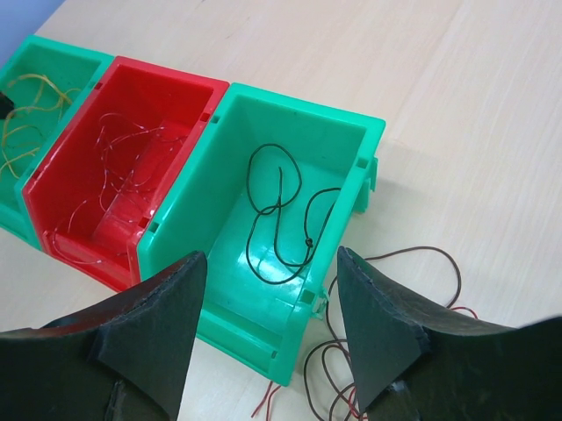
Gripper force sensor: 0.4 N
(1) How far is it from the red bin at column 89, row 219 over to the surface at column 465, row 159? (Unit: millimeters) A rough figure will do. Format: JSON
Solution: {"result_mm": 334}
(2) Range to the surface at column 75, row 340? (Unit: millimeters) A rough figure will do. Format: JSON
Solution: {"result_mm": 57}
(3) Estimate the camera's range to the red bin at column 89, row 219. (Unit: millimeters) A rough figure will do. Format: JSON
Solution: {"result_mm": 313}
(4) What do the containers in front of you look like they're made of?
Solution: Plastic
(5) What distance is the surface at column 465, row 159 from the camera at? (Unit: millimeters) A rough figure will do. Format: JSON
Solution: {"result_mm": 288}
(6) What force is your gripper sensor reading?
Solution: My gripper force sensor reads 0.4 N.
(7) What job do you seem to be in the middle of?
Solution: Sorting cables into bins
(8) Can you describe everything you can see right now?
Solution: I see a row of open bins on a pale surface, two green ones with a red one between them, each holding some cords or wires. More dark and reddish wires lie loose in a tangle beside the nearest green bin. Two black gripper fingers reach in from the bottom of the view.
